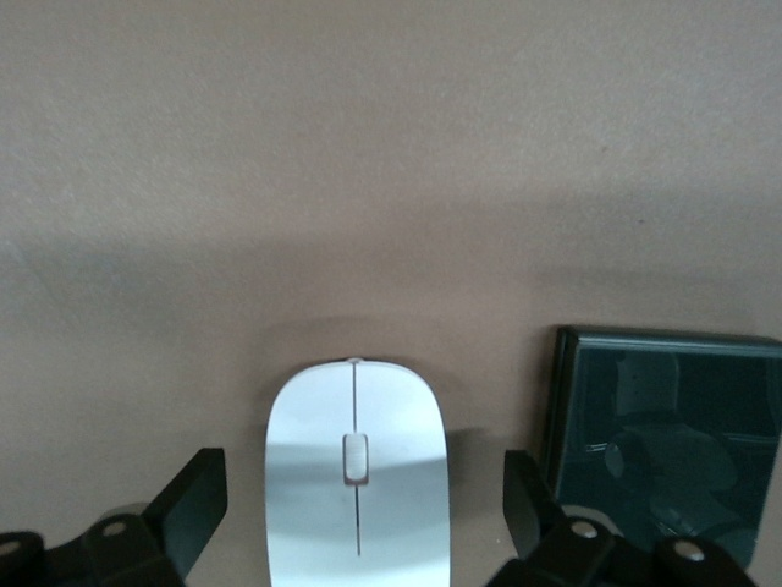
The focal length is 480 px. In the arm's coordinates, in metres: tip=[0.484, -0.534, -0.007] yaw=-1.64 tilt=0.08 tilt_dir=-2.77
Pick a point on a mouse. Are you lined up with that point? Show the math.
Mouse: pixel (357, 453)
Where the gripper would land: (365, 477)
Error right in the image ≈ -0.001 m
Error up in the image ≈ 0.021 m
Image right, in the arm's axes = (cos(yaw), sin(yaw)) = (cos(-1.64), sin(-1.64)) = (-0.069, -0.998)
Image up, in the arm's axes = (-sin(yaw), cos(yaw)) = (0.998, -0.069)
Move = error right × image right + error up × image up = -0.001 × (-0.069, -0.998) + 0.021 × (0.998, -0.069) = (0.021, 0.000) m
Goal = tip + move = (0.484, -0.534) + (0.021, 0.000) = (0.505, -0.534) m
Length of the move = √(0.021² + 0.000²) = 0.021 m
Lined up (within 0.02 m)? 0.021 ≥ 0.02, so no
